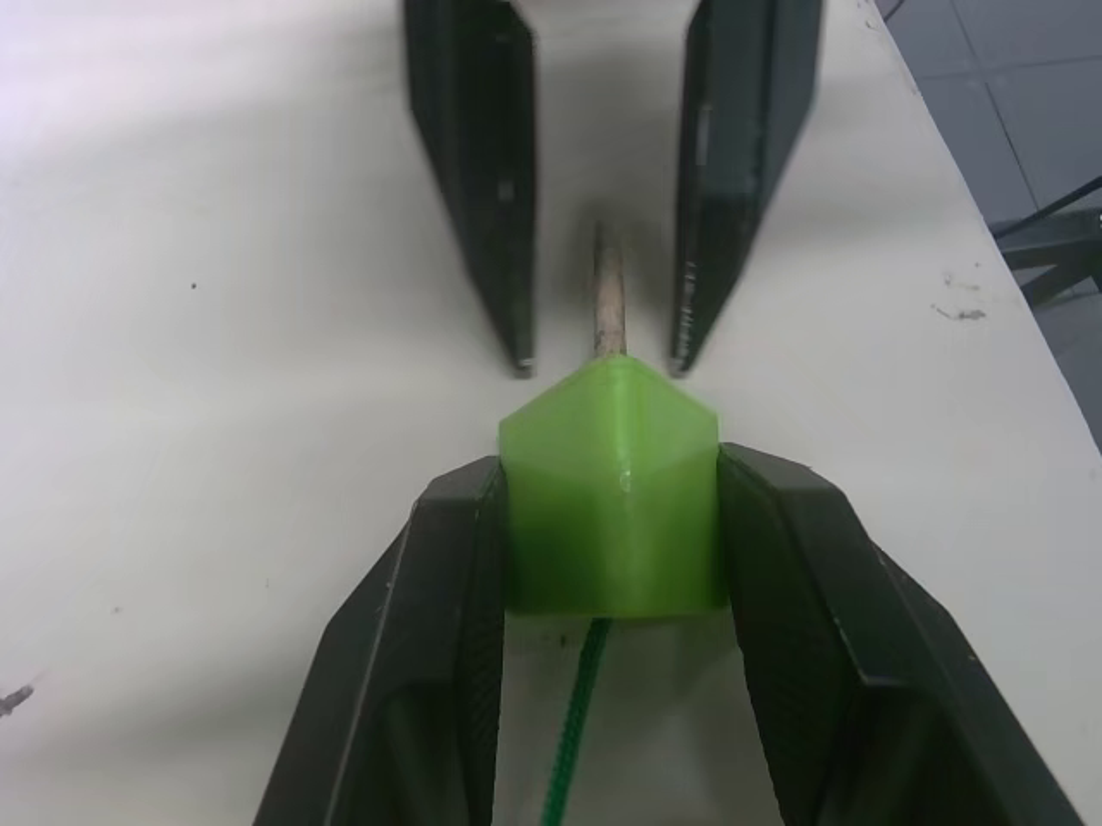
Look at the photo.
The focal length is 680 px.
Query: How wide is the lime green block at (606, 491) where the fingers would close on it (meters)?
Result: ~0.028 meters
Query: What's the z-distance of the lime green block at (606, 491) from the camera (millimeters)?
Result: ~79 millimeters
